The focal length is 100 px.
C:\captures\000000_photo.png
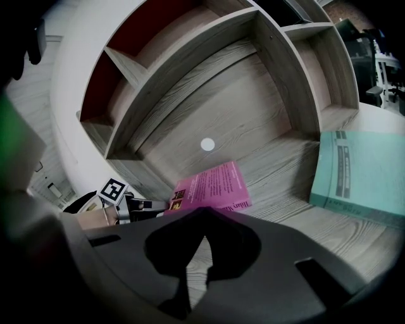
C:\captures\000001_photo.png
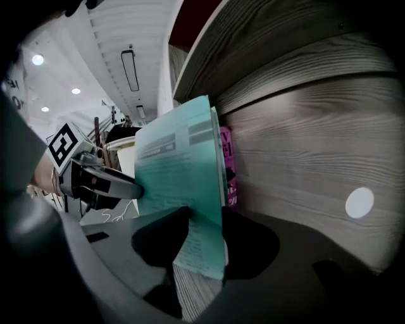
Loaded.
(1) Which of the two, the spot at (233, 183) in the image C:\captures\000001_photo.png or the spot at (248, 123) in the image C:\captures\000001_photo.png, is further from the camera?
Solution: the spot at (233, 183) in the image C:\captures\000001_photo.png
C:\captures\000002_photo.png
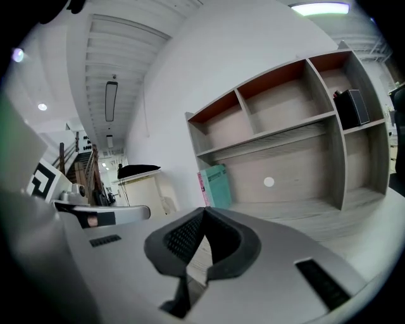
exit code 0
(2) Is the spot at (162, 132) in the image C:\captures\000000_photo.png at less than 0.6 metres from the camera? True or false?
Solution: true
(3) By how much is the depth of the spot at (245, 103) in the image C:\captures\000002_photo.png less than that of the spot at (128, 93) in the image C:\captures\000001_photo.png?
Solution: 1.608 metres
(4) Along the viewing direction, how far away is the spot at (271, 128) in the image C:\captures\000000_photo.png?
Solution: 0.278 metres
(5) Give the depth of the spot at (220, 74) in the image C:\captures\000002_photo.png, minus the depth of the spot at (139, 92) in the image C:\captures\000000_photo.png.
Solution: 0.308 metres
